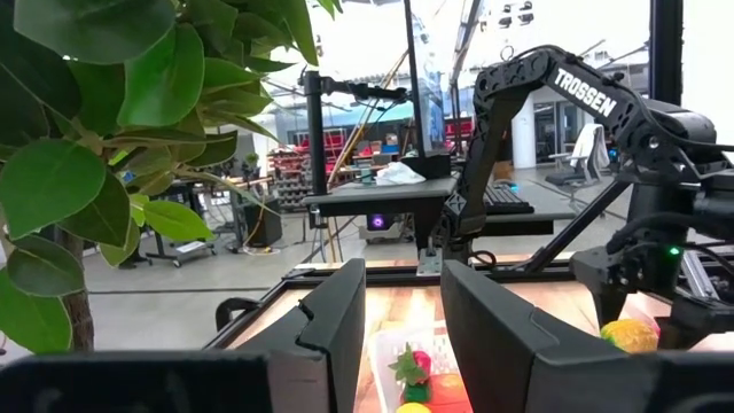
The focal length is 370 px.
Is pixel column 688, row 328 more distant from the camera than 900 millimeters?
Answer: Nope.
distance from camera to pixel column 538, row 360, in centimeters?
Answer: Depth: 5.6 centimeters.
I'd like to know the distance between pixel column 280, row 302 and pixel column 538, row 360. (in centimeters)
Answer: Roughly 69.9 centimeters in a straight line.
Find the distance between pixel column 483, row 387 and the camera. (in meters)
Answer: The camera is 0.076 meters from pixel column 483, row 387.
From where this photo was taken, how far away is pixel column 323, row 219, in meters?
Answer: I'd say 1.157 meters.
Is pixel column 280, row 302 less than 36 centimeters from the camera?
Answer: Nope.
